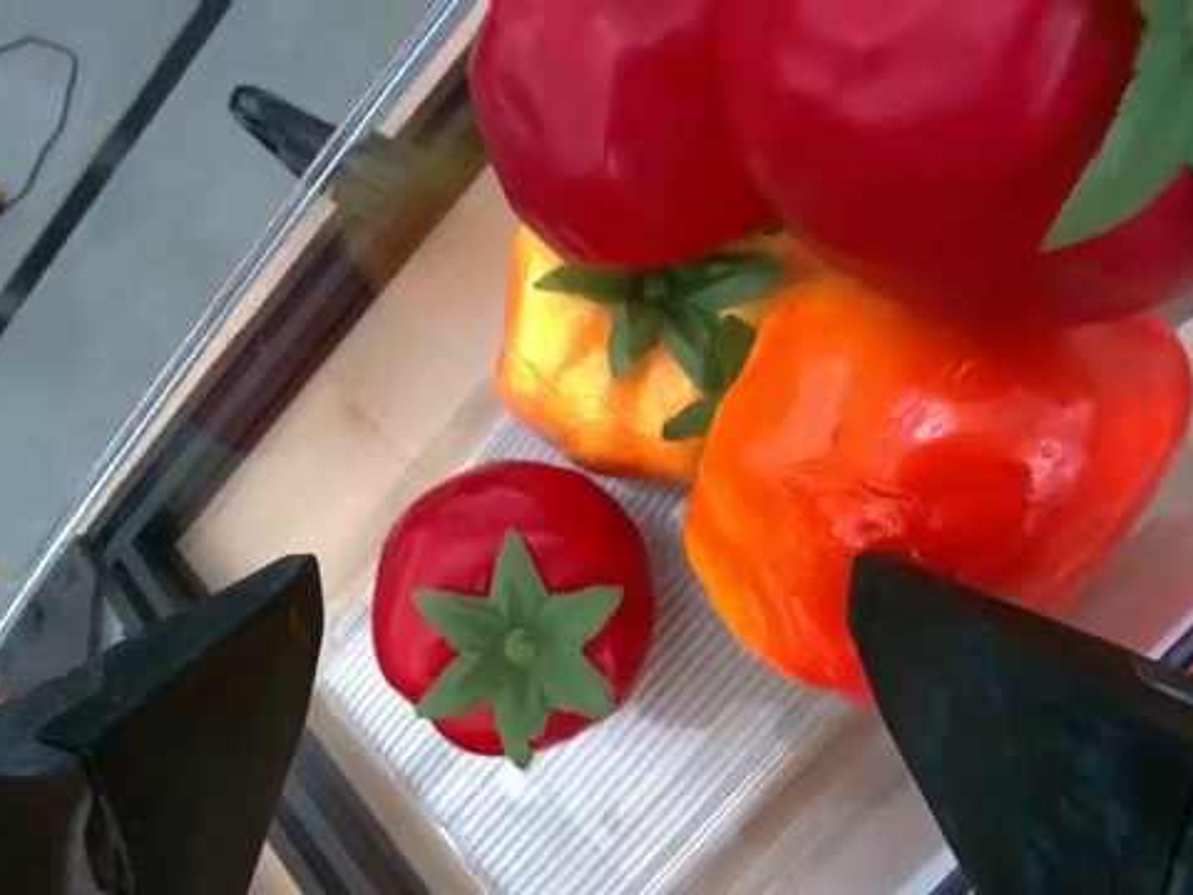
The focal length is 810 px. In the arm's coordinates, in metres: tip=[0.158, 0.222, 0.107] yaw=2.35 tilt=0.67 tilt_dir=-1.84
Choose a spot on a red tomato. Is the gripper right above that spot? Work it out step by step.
Red tomato: at (920, 110)
Spot straight below the gripper: (711, 616)
Error right in the image: about 0.044 m
Error up in the image: about 0.046 m
Image right, in the arm's axes = (cos(yaw), sin(yaw)) = (cos(2.35), sin(2.35)) = (-0.703, 0.711)
Image up, in the arm's axes = (-sin(yaw), cos(yaw)) = (-0.711, -0.703)
Move = error right * image right + error up * image up = 0.044 * (-0.703, 0.711) + 0.046 * (-0.711, -0.703) = (-0.064, -0.001) m
New position = tip + move = (0.158, 0.222) + (-0.064, -0.001) = (0.094, 0.221) m
Length of the move = sqrt((-0.064)^2 + (-0.001)^2) = 0.064 m
Lined up (within 0.02 m)? 0.064 >= 0.02, so no
